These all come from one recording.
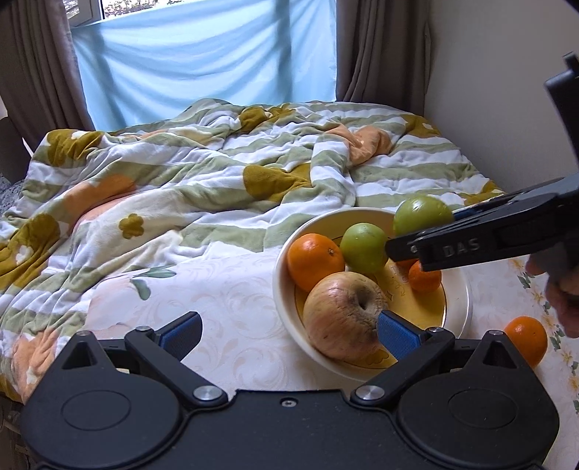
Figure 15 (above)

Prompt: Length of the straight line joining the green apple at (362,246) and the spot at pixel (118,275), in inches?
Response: 20.8

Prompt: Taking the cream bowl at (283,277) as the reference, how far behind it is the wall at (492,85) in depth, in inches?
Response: 17.5

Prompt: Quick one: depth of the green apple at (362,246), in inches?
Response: 10.0

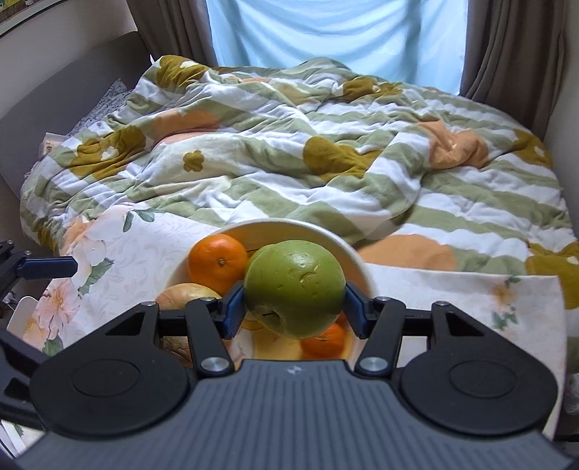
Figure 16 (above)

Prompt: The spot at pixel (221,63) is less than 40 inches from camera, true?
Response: No.

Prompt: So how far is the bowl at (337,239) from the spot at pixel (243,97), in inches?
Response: 27.2

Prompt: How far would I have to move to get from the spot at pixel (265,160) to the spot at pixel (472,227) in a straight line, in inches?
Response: 19.6

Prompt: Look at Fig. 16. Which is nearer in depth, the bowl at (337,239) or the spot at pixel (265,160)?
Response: bowl at (337,239)

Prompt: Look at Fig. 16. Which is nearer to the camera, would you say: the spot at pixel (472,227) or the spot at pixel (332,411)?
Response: spot at pixel (332,411)

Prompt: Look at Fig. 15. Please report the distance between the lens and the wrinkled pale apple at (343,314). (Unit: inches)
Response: 7.1

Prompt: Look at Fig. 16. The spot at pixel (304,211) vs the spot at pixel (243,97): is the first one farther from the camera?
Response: No.

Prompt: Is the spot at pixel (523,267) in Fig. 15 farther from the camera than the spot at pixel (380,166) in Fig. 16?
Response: No.

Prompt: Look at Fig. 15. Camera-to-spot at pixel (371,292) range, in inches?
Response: 8.0

